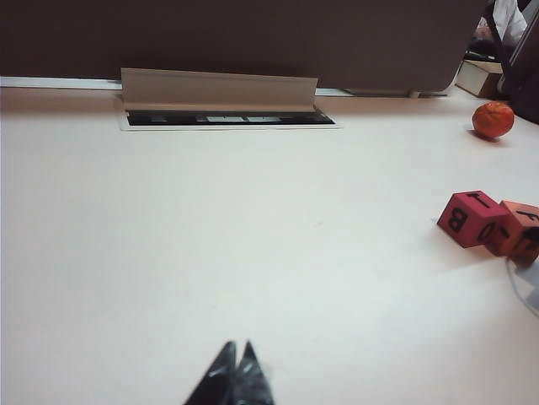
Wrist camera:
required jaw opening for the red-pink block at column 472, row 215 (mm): 65
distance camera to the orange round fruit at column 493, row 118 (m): 0.787
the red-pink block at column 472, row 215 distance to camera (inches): 18.4
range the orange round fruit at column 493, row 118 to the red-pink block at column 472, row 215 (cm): 42.4
